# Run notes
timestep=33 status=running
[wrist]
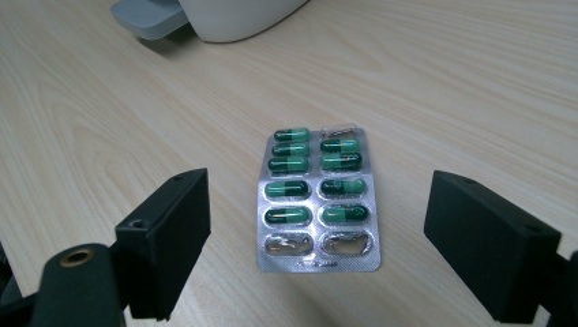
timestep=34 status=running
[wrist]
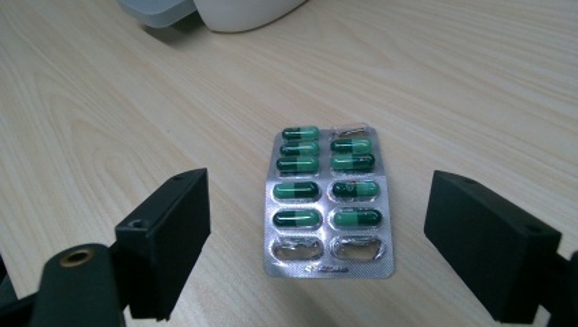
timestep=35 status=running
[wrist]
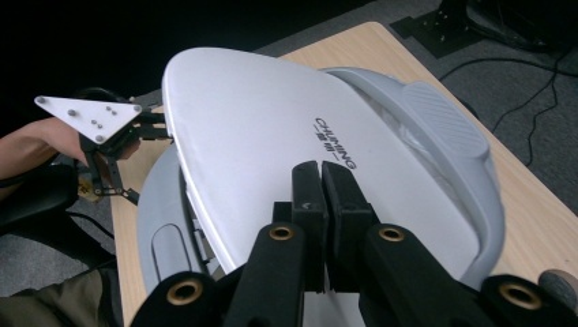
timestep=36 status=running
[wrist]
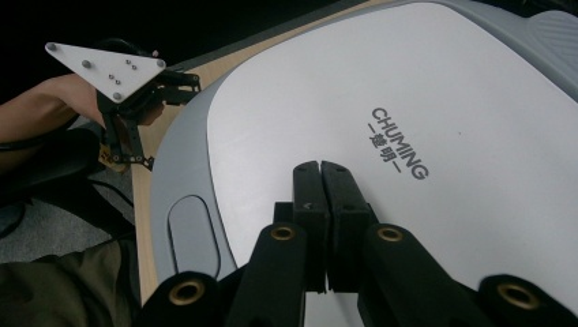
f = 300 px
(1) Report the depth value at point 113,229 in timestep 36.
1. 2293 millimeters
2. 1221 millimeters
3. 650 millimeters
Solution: 3.
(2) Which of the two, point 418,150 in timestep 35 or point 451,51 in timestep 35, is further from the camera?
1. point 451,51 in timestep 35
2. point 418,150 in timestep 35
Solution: 1.
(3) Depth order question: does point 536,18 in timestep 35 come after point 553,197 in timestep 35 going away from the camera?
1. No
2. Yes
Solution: 2.
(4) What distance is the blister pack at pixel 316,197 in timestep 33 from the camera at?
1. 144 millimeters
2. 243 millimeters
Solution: 1.
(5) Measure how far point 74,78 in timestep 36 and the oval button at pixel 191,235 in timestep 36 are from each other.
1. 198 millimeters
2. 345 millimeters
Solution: 2.
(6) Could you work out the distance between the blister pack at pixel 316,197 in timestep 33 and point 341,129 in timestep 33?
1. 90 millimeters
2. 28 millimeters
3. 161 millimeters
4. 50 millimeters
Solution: 4.
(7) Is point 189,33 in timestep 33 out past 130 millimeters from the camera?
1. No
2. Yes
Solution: 2.
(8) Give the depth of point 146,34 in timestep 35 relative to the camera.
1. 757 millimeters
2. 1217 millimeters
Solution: 2.
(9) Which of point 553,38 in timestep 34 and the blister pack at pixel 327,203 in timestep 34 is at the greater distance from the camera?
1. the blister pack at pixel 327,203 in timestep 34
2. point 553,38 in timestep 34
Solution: 2.
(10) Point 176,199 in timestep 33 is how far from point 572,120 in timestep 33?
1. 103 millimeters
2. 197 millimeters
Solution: 2.
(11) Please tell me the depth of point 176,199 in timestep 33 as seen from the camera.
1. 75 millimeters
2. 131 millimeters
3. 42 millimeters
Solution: 1.
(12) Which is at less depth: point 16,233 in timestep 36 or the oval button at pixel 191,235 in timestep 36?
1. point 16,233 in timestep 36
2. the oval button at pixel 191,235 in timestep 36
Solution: 2.
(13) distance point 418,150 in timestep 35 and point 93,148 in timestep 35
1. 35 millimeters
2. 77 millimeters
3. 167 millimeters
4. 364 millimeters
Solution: 4.
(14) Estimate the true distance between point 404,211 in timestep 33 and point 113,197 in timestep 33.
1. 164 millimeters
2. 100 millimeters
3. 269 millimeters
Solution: 1.
